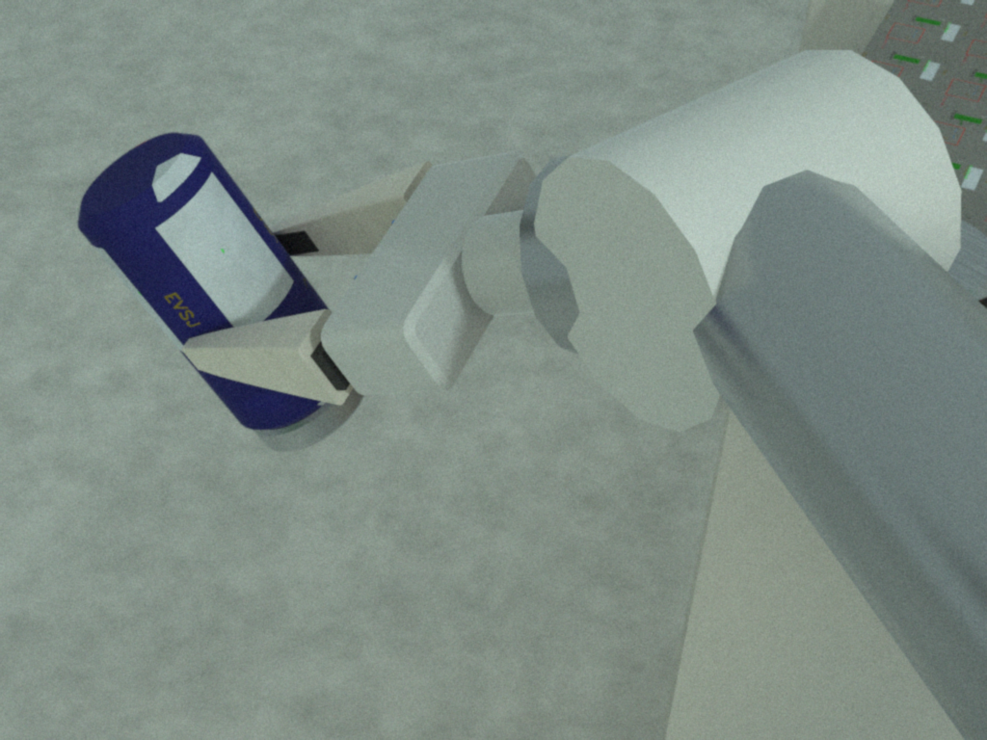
Q: Is the separation between the surface at (557,675) and the camera under 3400 millimeters? True or false?
A: true
Q: Is the separation between the jar at (205,270) and the camera under 510 millimeters? True or false?
A: false
Q: Is the separation between the surface at (788,621) and the camera under 500 millimeters? True or false?
A: false
